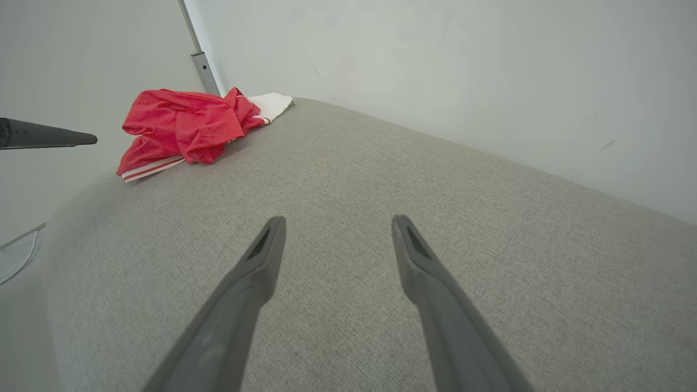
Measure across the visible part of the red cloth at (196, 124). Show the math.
Physical span ≈ 17.9 cm
Edges: (129, 133), (253, 117)
Span in pixels = sqrt((253 - 129)^2 + (133 - 117)^2) = 125 px
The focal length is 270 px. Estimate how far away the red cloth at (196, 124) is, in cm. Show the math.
Distance = focal length * physical span / span in pixels = 270 * 17.9 / 125 = 38.7 cm
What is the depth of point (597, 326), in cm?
16.3
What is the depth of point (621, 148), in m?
0.338
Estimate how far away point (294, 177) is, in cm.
30.6
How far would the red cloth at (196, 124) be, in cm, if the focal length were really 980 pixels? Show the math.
Distance = focal length * physical span / span in pixels = 980 * 17.9 / 125 = 140.3 cm
